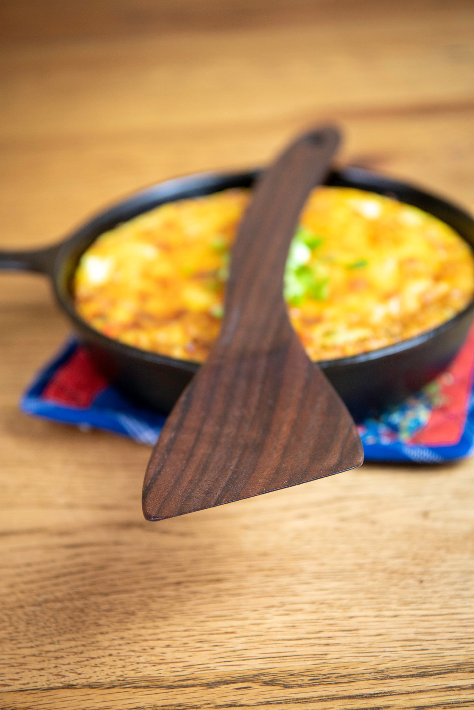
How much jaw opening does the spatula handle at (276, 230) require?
2.6 cm, roughly.
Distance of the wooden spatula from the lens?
Maybe 43.6 cm.
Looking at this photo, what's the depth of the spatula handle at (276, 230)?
52.9 cm, roughly.
